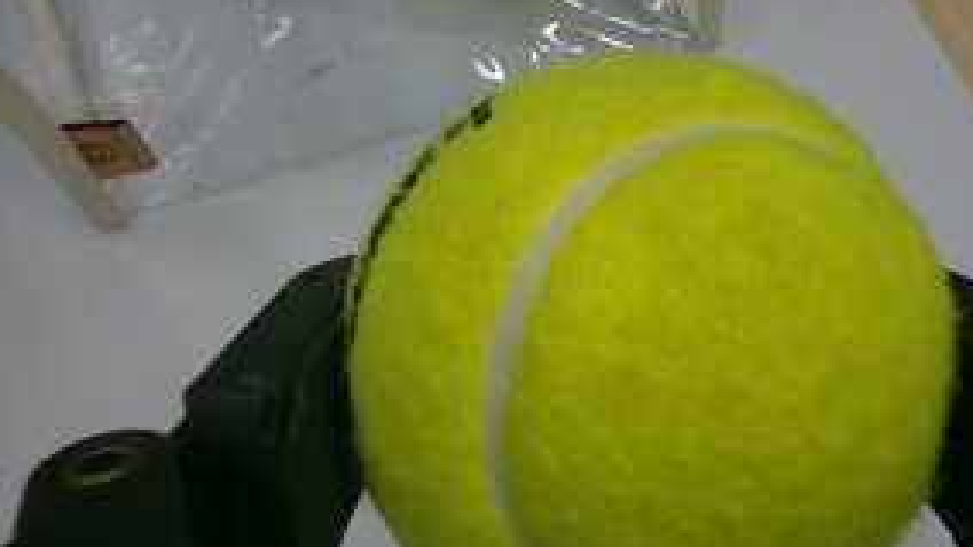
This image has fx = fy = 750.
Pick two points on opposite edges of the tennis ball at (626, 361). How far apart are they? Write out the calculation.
Actual size ≈ 5.8 cm
Endpoints: (348, 361), (950, 361)
Size in pixels = 950 - 348 = 602 px
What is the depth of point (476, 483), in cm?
6.5
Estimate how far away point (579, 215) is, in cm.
6.3
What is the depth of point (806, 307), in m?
0.062
